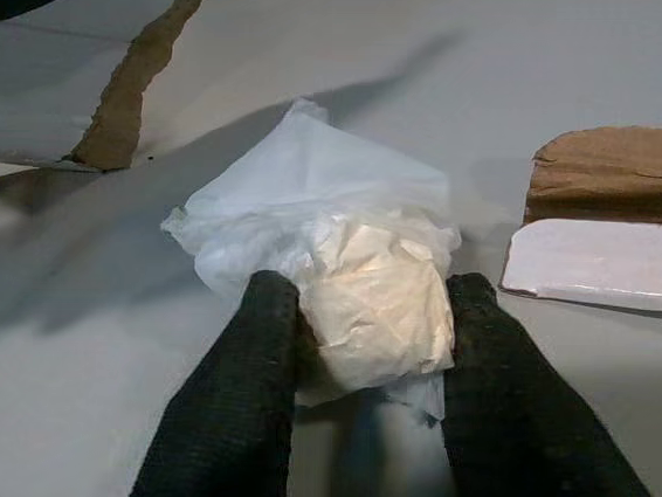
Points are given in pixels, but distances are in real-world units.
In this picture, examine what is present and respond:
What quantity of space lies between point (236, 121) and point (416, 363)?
0.142m

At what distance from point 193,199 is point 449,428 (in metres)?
0.092

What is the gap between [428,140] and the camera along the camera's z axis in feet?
0.466

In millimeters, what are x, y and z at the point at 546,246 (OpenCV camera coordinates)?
(48, -1, 104)

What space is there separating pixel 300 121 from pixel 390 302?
78 mm

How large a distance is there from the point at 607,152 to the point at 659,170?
10 millimetres

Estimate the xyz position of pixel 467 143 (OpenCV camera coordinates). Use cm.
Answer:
(4.0, -3.1, 13.8)

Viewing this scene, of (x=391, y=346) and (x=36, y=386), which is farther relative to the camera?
(x=36, y=386)

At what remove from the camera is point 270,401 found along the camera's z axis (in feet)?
0.209

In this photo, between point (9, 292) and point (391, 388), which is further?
point (9, 292)

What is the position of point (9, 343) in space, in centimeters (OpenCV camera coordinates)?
(-9.0, 2.7, 13.0)

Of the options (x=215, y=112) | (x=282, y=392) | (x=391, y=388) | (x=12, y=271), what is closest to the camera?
(x=282, y=392)

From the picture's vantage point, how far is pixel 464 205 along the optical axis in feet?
0.389

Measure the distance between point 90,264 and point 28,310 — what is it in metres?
0.021

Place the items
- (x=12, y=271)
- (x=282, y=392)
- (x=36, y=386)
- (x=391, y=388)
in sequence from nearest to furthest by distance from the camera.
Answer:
(x=282, y=392)
(x=391, y=388)
(x=36, y=386)
(x=12, y=271)

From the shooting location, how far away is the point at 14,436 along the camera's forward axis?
0.352 ft

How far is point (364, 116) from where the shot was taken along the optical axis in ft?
0.550

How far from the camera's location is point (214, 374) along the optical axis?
0.065 metres

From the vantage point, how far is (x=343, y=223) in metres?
0.093

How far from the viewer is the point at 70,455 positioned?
0.100 meters

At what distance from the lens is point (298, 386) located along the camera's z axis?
0.289 feet

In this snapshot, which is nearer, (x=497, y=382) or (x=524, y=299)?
(x=497, y=382)

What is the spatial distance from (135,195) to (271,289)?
10.7 centimetres
